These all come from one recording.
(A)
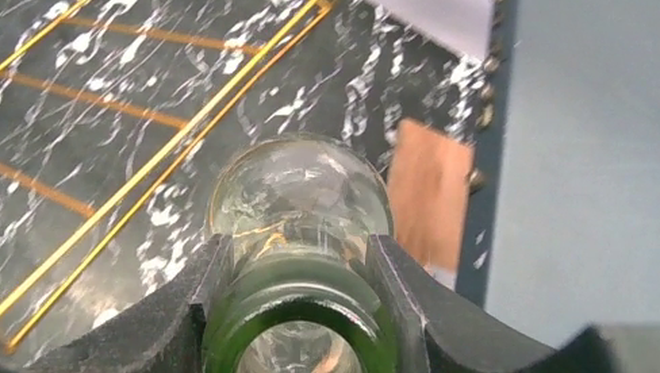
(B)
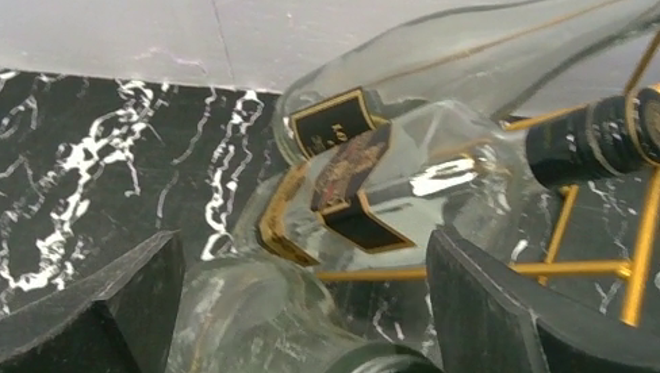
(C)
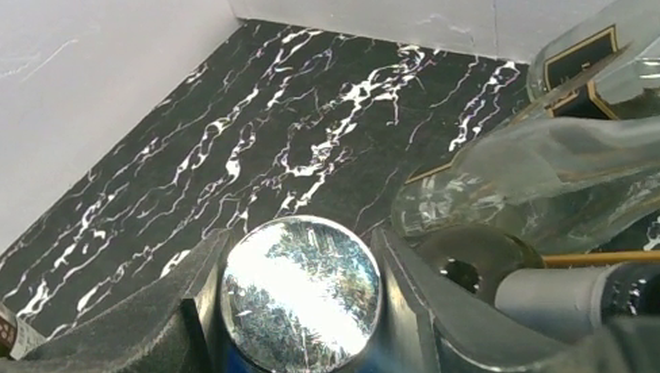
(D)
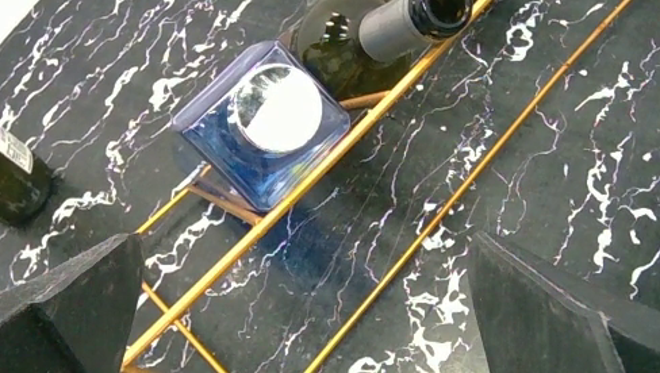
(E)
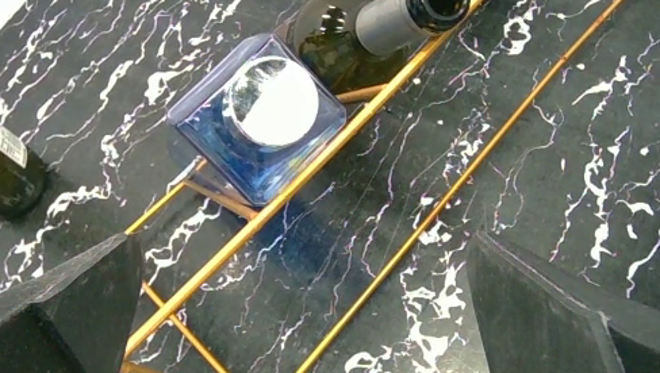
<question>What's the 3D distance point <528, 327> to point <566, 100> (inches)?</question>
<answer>About 16.3 in</answer>
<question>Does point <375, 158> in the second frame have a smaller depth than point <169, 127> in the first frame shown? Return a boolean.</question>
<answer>True</answer>
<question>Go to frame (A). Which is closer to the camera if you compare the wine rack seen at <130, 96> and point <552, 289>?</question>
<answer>Point <552, 289></answer>
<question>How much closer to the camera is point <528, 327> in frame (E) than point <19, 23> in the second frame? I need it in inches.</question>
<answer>16.2 in</answer>
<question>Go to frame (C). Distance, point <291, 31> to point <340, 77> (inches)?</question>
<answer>About 5.3 in</answer>
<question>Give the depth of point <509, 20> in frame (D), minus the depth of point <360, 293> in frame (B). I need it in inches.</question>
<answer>4.5 in</answer>
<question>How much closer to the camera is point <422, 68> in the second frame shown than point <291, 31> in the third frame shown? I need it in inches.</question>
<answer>16.5 in</answer>
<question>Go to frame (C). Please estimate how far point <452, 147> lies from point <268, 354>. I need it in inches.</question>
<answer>About 17.8 in</answer>
